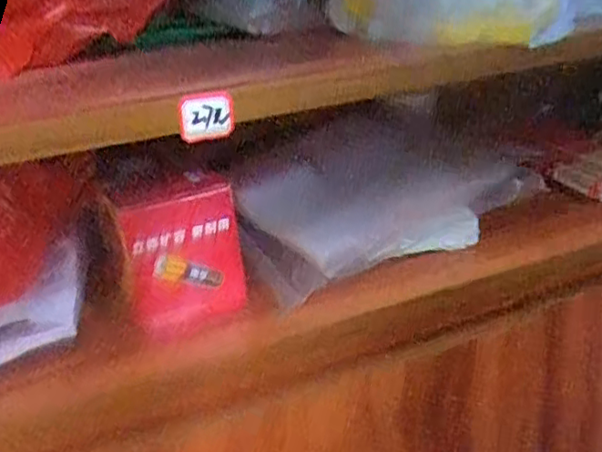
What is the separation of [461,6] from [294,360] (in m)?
0.258

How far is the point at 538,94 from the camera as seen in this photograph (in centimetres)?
51.2

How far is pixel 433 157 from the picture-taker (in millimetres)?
506

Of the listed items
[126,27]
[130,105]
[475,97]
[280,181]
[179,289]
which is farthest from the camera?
[280,181]

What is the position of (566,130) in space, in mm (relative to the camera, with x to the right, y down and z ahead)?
(261, -94, 627)

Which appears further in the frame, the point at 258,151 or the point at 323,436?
the point at 258,151

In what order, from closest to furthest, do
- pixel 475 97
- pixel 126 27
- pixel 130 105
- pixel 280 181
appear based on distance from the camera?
pixel 130 105 < pixel 126 27 < pixel 475 97 < pixel 280 181

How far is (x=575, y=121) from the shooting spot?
609 mm

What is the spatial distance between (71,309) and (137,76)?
19.8 cm

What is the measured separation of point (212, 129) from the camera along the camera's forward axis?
0.338 metres

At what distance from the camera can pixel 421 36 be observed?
450 millimetres

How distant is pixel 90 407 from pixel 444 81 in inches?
13.47

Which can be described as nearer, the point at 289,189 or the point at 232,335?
the point at 232,335

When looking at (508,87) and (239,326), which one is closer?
(239,326)

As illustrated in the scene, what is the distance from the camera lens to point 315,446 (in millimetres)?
442

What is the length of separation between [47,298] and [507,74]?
1.127 feet

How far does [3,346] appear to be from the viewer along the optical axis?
378mm

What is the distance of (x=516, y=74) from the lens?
45.3cm

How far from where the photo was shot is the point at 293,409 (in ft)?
1.407

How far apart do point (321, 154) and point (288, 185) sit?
0.194ft

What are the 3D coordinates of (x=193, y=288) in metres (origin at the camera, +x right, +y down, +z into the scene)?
(-0.070, 0.040, 0.413)

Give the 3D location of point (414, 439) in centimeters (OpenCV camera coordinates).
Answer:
(8.6, 16.2, 48.4)

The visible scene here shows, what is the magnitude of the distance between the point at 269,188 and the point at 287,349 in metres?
0.204
